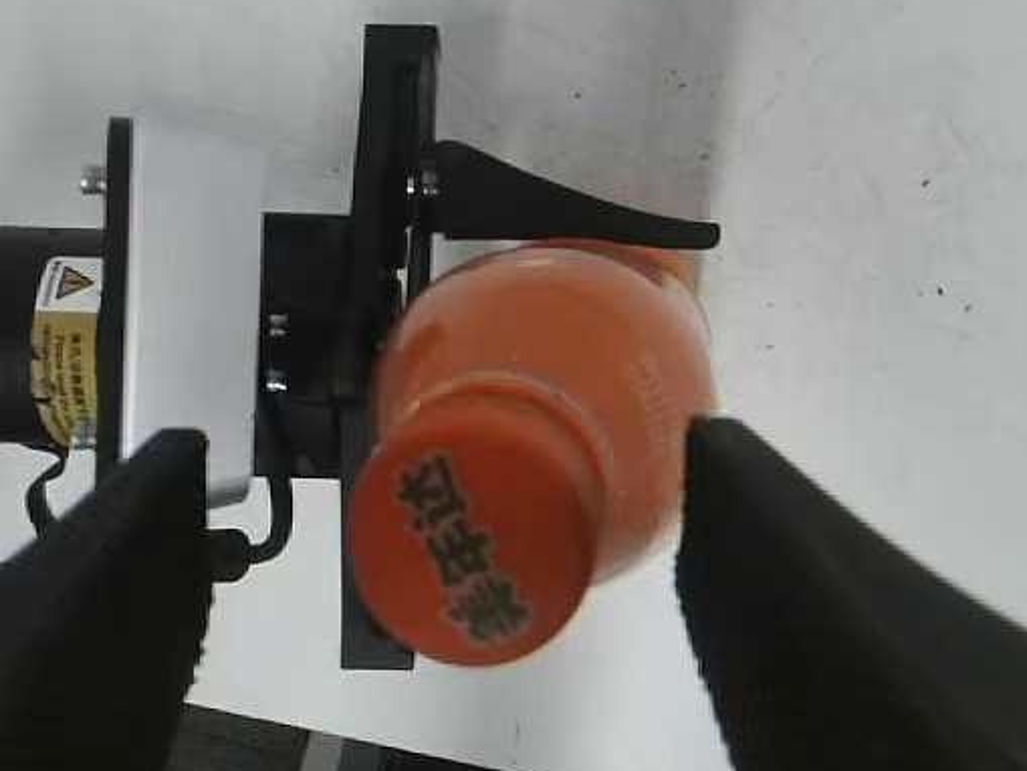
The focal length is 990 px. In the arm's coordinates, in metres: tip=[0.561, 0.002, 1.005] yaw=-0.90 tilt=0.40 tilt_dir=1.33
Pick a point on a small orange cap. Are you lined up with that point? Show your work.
Small orange cap: at (477, 499)
Going straight down, the gripper lands at: (447, 500)
Error right in the picture ≈ 0.006 m
Error up in the picture ≈ 0.004 m
Picture right, in the arm's axes = (cos(yaw), sin(yaw)) = (cos(-0.90), sin(-0.90)) = (0.622, -0.783)
Picture up, in the arm's axes = (-sin(yaw), cos(yaw)) = (0.783, 0.622)
Move = error right * picture right + error up * picture up = 0.006 * (0.622, -0.783) + 0.004 * (0.783, 0.622) = (0.007, -0.002) m
Goal = tip + move = (0.561, 0.002) + (0.007, -0.002) = (0.568, 0.000) m
Length of the move = sqrt(0.007^2 + (-0.002)^2) = 0.007 m
Lined up (within 0.02 m)? 0.007 < 0.02, so yes
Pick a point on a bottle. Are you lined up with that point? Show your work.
Bottle: at (543, 378)
Going straight down, the gripper lands at: (447, 500)
Error right in the picture ≈ 0.010 m
Error up in the picture ≈ 0.013 m
Picture right, in the arm's axes = (cos(yaw), sin(yaw)) = (cos(-0.90), sin(-0.90)) = (0.622, -0.783)
Picture up, in the arm's axes = (-sin(yaw), cos(yaw)) = (0.783, 0.622)
Move = error right * picture right + error up * picture up = 0.010 * (0.622, -0.783) + 0.013 * (0.783, 0.622) = (0.016, 0.000) m
Goal = tip + move = (0.561, 0.002) + (0.016, 0.000) = (0.577, 0.002) m
Length of the move = sqrt(0.016^2 + 0.000^2) = 0.016 m
Lined up (within 0.02 m)? 0.016 < 0.02, so yes
